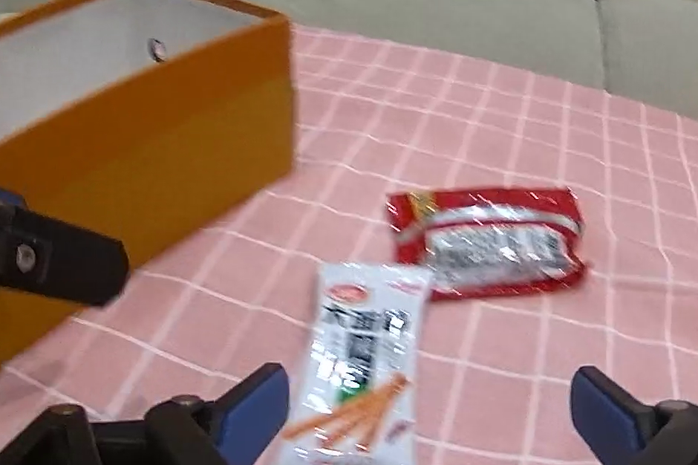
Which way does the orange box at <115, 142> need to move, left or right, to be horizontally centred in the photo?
right
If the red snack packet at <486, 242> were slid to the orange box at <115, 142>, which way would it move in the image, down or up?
up
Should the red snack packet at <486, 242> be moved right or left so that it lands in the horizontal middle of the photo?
left
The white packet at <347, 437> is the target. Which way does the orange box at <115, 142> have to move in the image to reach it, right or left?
right
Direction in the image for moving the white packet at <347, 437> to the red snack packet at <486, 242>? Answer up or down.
up
